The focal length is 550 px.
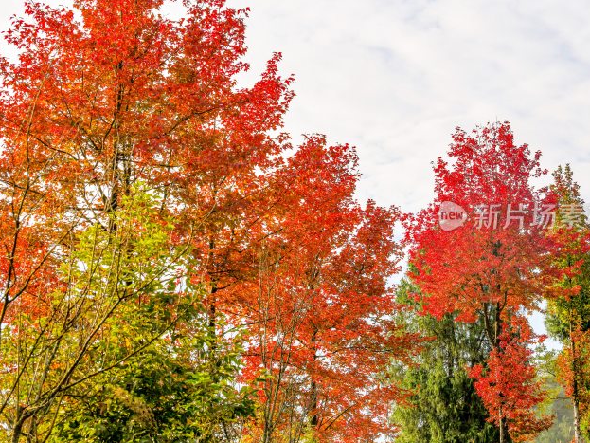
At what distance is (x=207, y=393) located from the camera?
17.8 ft

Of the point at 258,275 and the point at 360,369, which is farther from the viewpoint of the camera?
the point at 360,369

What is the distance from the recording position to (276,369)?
11.4 metres

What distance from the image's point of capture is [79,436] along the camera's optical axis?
5.02 meters

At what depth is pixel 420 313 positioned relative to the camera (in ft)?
59.9

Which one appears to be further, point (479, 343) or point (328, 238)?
point (479, 343)

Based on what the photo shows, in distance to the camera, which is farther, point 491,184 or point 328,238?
point 491,184

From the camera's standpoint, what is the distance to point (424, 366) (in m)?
20.5

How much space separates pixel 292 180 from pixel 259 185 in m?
0.55

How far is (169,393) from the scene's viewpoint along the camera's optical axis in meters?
5.34

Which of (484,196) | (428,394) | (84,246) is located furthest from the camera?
(428,394)

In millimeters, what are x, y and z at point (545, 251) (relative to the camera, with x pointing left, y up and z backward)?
(-6701, -808, -15121)

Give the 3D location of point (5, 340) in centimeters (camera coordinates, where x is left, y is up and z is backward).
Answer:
(267, -109, -499)

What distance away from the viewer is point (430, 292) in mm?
16695

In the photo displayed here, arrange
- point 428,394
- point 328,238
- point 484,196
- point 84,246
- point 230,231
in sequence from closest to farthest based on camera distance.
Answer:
point 84,246
point 230,231
point 328,238
point 484,196
point 428,394

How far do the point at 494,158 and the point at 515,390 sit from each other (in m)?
6.28

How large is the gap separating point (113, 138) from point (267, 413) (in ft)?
14.5

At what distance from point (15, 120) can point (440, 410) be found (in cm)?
1709

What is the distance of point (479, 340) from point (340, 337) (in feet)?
31.1

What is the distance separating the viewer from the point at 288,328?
6.59 metres

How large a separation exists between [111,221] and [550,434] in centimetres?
6038

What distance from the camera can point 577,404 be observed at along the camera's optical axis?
18538 mm

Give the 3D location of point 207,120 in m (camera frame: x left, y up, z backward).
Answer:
(1.42, 1.63, -8.90)
